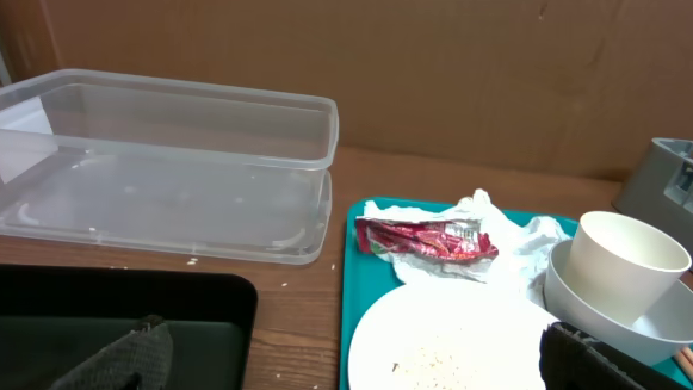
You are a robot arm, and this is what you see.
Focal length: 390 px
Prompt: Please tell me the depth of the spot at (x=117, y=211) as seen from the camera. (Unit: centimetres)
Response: Estimated at 35.2 centimetres.

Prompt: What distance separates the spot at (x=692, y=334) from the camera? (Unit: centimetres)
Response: Approximately 28.1 centimetres.

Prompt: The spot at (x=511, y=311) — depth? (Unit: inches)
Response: 12.5 inches.

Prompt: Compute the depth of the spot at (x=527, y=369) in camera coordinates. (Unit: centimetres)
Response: Somewhere near 27.3 centimetres.

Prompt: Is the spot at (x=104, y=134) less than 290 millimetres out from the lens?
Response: nope

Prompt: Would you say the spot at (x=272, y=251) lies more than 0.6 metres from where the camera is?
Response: nope

